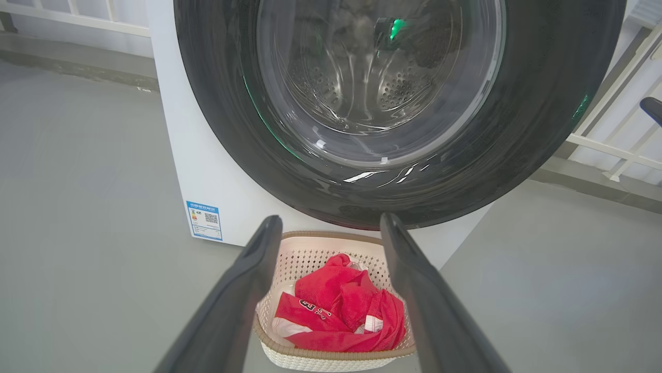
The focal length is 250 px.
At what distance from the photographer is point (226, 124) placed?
1.198 ft

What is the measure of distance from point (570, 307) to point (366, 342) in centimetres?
64.0

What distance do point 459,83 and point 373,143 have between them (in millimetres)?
149

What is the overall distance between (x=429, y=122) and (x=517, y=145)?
12.0cm

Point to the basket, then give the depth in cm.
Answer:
(311, 357), 32.4 cm

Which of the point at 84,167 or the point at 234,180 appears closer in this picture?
the point at 234,180

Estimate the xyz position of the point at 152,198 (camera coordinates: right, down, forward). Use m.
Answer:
(-0.473, 0.050, 0.652)

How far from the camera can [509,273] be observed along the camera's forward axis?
2.262 ft

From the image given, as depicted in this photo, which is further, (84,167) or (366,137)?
(84,167)

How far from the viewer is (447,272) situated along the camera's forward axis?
0.65 meters

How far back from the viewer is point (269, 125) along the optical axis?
0.38m

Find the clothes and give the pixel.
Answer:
(341,311)

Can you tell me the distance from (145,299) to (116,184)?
37.4cm

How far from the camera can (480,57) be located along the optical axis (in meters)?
0.32

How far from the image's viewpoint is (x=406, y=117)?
1.300ft

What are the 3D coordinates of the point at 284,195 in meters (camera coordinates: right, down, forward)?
(-0.079, 0.026, 0.427)

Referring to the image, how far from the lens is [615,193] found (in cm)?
115.3

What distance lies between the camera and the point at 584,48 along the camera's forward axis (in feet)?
0.80

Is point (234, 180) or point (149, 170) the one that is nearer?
point (234, 180)
